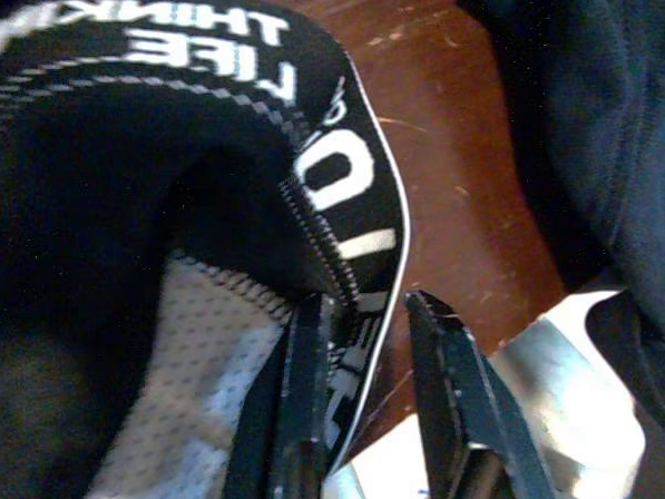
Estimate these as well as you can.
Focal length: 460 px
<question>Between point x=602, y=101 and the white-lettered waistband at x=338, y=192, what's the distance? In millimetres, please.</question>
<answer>79 mm.</answer>
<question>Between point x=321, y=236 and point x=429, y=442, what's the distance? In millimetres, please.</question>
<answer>52 mm.</answer>
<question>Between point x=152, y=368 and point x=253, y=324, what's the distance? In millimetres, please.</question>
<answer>25 mm.</answer>
